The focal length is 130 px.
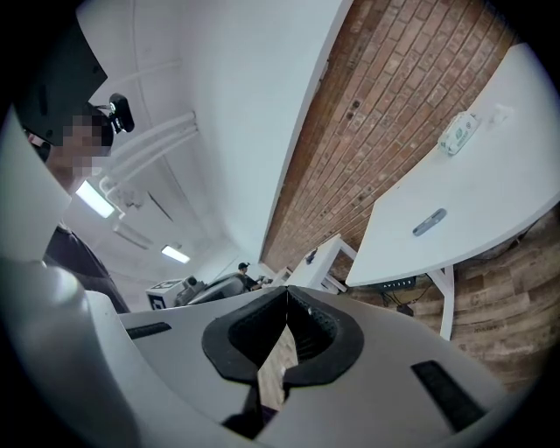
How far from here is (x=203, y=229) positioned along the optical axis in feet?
11.214

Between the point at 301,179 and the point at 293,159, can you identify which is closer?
the point at 293,159

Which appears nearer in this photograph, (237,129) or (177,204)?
(237,129)

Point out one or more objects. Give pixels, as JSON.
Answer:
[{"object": "knife", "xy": [429, 222]}]

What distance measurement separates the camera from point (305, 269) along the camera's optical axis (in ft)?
3.849

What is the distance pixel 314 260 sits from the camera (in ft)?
3.735

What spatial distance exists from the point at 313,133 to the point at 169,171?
2.188 meters

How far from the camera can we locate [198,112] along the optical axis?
1.035 m

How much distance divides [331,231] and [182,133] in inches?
78.40

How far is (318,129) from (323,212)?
65.9 cm

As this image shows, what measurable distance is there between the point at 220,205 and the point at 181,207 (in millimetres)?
854

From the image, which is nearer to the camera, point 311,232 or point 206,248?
point 311,232

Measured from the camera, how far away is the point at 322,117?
630mm

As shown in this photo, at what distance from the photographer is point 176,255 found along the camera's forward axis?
2.629 metres

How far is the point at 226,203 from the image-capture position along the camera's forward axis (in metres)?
2.237

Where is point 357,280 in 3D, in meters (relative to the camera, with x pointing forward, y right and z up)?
(0.392, 0.241, -0.194)

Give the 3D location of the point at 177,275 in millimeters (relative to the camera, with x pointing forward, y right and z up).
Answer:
(3483, -3598, -1737)

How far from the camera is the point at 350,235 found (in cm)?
110.0
